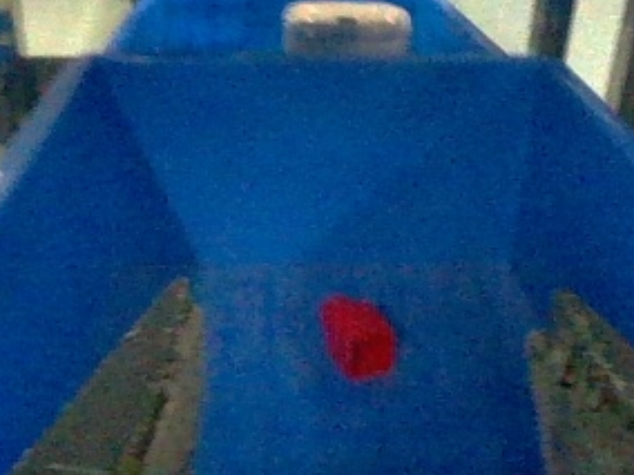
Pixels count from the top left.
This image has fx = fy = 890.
**Width across the red block at (358, 337), please.
A) 0.048 m
B) 0.090 m**
A

